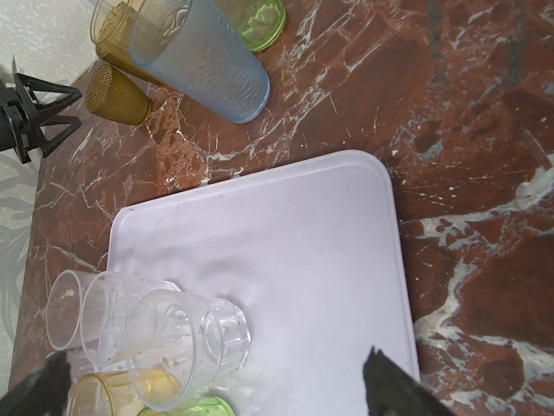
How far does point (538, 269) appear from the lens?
220 mm

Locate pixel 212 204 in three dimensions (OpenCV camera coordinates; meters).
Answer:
(-0.078, -0.004, 0.346)

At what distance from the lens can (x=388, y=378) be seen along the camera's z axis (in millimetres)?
91

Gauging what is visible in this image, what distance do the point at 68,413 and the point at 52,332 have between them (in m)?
0.093

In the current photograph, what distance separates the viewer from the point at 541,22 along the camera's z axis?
24.4 cm

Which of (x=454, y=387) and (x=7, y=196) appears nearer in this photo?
(x=454, y=387)

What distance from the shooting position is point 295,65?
1.087ft

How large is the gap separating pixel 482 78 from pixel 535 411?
0.663ft

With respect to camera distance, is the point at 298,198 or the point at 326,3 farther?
the point at 326,3

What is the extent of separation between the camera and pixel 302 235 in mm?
289

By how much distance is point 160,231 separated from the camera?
379 millimetres

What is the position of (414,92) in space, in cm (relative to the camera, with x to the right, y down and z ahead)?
(10.9, -8.9, 27.2)

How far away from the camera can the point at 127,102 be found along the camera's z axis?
0.405 metres

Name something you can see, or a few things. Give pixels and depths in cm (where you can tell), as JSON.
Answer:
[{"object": "lavender tray", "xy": [304, 252], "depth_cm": 28.4}, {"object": "blue-grey glass", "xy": [199, 51]}]

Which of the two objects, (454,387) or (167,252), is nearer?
(454,387)

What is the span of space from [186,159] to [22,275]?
60.4cm

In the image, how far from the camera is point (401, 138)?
0.269m

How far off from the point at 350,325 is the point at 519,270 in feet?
0.360
